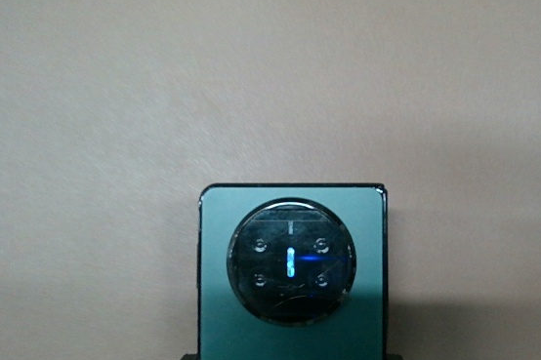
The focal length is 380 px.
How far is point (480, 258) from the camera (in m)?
0.18
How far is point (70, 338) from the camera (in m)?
0.17
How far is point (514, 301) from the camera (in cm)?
18.3
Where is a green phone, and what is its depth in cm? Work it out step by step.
Location: (291, 256)
Opposite edges: (198, 320), (386, 320)
Span in pixels = 386 - 198 = 188 px
Real span ≈ 6.8 cm
Depth = focal length × real span / span in pixels = 380 × 6.8 / 188 = 13.7 cm
